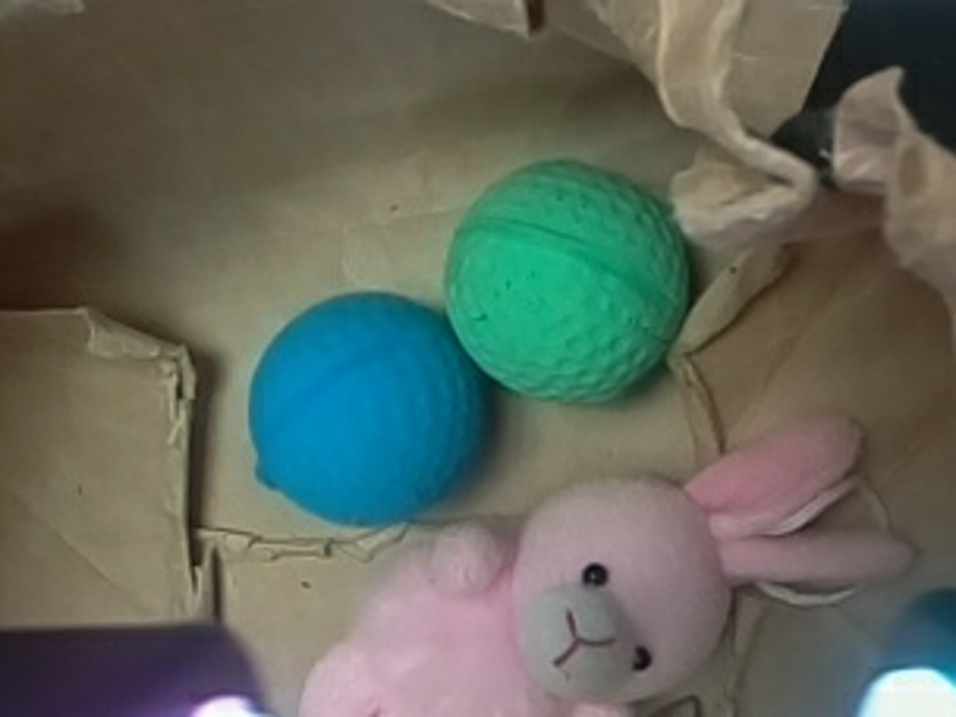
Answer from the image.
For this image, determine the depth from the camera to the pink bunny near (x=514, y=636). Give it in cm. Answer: Maybe 16.9 centimeters.
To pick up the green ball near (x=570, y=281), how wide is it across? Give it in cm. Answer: Around 3.8 centimeters across.
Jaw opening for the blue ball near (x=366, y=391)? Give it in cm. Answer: It's about 3.9 centimeters across.
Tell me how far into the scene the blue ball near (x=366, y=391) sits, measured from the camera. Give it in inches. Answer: Depth: 6.5 inches.
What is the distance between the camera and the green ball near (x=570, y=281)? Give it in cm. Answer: Approximately 15.7 centimeters.
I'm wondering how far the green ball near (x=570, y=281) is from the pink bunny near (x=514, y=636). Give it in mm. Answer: Around 59 millimeters, point to point.
